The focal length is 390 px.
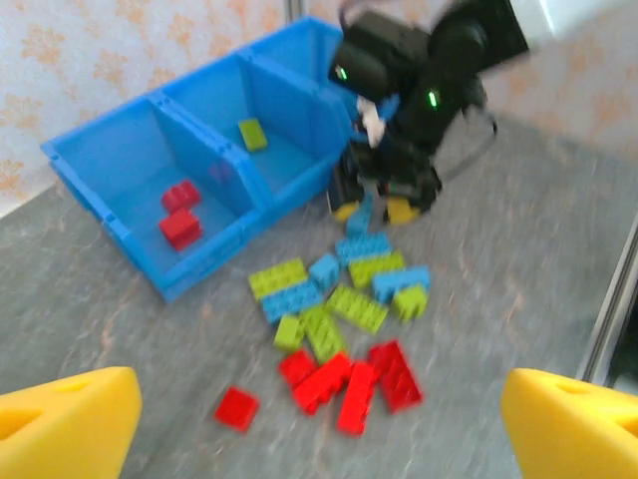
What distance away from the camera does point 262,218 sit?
1.540ft

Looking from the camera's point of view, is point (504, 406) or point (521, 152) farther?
point (521, 152)

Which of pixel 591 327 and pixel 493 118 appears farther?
pixel 493 118

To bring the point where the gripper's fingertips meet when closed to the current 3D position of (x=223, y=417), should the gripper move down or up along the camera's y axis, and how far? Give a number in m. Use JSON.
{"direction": "down", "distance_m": 0.131}

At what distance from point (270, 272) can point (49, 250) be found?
0.991 ft

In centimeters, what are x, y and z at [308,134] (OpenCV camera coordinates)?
(-0.8, -15.4, 56.9)

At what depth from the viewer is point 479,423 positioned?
37.2 cm

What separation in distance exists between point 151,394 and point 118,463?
35.1 centimetres

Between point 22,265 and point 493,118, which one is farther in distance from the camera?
point 493,118

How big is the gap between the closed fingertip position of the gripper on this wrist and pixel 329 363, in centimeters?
29.9

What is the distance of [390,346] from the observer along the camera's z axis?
1.309 ft

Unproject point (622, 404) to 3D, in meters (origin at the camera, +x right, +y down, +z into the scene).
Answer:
(0.057, 0.030, 0.072)

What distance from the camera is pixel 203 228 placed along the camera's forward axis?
0.52 metres

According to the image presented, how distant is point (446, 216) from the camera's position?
1.728 ft

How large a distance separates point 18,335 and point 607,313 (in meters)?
0.66

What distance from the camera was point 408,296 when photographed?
16.59 inches

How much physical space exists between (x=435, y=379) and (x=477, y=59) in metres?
0.30

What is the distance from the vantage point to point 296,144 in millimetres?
609

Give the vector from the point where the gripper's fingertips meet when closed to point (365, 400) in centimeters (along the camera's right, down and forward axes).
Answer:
(4.6, 11.3, 26.8)

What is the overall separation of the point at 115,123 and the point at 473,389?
1.736 ft

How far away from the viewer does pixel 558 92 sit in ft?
2.08

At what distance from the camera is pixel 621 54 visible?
55.3cm

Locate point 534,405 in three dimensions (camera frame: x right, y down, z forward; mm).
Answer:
(46, 34, 81)

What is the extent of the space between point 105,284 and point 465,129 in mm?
576

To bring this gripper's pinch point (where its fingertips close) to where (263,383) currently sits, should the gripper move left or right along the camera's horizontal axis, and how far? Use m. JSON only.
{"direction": "left", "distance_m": 0.053}

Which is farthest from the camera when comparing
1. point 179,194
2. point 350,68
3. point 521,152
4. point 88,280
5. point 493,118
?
point 493,118

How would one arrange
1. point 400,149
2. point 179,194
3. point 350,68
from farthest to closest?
point 179,194 > point 400,149 > point 350,68
